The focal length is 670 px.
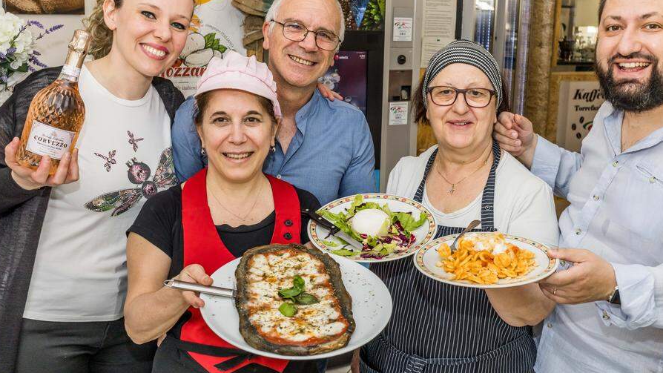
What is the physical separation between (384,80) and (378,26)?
36 centimetres

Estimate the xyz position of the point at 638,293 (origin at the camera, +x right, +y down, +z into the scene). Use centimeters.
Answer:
(71, 25, 152)

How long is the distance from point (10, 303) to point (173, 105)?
2.56 feet

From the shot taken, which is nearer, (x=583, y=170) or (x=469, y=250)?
(x=469, y=250)

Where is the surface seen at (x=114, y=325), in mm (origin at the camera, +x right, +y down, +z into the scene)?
(-671, 429, 2127)

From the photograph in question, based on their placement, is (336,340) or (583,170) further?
(583,170)

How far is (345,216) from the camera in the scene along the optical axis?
200cm

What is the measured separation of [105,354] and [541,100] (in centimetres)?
698

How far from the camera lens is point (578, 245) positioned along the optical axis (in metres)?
1.86

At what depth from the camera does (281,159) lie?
2.25 metres

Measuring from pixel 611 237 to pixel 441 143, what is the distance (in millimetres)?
541

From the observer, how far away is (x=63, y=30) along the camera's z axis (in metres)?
3.24

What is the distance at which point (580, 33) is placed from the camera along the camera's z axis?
9103 millimetres

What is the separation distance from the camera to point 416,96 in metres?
2.18

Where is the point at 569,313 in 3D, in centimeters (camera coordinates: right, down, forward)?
(68, 36, 191)

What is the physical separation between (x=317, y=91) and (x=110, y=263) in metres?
0.91

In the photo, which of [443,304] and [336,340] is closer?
[336,340]

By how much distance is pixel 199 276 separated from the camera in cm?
157

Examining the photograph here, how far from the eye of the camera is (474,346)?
6.07 feet

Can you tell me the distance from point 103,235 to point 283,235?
57 centimetres

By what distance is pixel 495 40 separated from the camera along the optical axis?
6.05 metres
